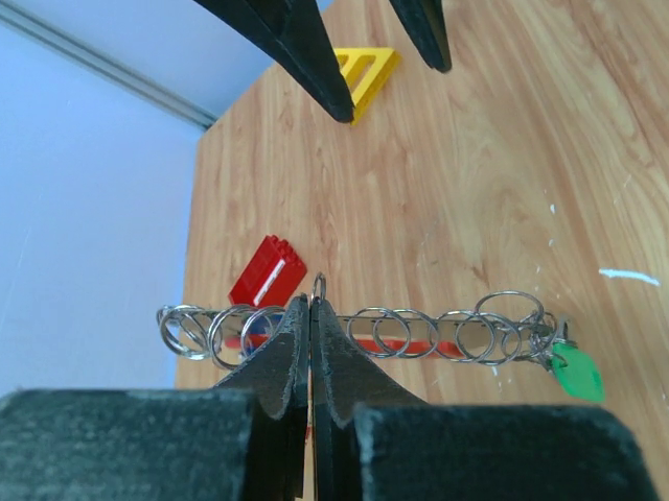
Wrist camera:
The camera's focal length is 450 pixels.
What distance is the surface at (483,173) from the camera at? In cm, please.
39.0 centimetres

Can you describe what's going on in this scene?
A dark gripper reaches in from the bottom of the view, in front of a piece of coiled silvery wire with a green piece at its right end. Behind it is a wooden surface with a red toy-like brick and a yellow triangular piece on it. A pale bluish area fills the left side.

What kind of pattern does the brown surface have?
Wavy wood grain

Any idea how far the yellow triangle at (365,70) is from the surface at (430,308)? In cm, please.
32.6 centimetres

What is the depth value of the yellow triangle at (365,70)? In cm, please.
56.0 centimetres

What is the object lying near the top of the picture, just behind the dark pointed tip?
It is a yellow triangular piece with openings in it.

The surface at (31,31) is how far from the camera? In cm, please.
71.7 centimetres

